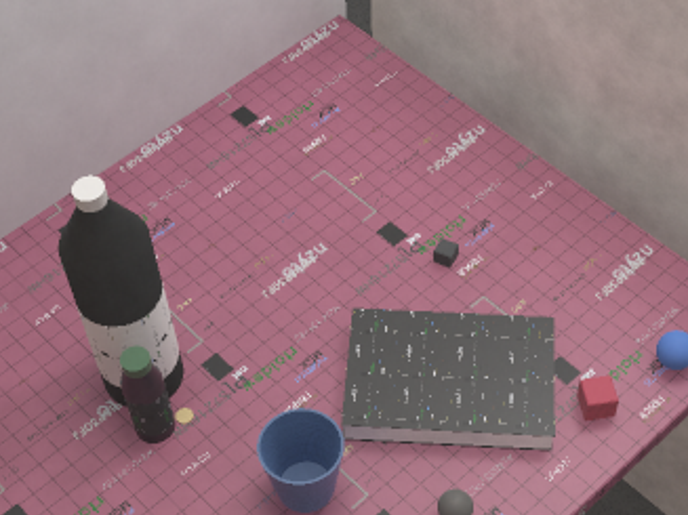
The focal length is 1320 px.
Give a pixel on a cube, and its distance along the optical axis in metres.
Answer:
[598, 398], 1.366 metres

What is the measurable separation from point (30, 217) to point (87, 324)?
0.318 metres

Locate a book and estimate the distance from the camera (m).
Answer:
(451, 379), 1.390 m

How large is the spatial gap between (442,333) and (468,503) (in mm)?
208

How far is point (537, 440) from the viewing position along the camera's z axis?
1.355 metres

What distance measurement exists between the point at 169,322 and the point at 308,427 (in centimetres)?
18.1

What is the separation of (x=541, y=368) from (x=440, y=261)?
0.636ft

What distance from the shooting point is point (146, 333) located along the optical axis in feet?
4.331

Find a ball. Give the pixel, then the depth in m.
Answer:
[676,349], 1.392 m

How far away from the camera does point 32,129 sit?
150.4 centimetres

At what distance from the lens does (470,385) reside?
4.542 ft

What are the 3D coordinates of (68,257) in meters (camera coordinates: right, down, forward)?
(-0.258, 0.000, 1.239)

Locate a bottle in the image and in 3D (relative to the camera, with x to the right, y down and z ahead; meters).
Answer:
(146, 396), at (-0.199, 0.140, 1.318)

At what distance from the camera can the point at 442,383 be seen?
138.7cm

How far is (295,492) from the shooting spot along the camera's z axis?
1281 millimetres

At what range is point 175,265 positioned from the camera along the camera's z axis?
5.040 feet

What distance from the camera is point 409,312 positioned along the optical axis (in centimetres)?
144.6

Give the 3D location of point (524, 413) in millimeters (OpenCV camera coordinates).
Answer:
(188, 162, 1361)
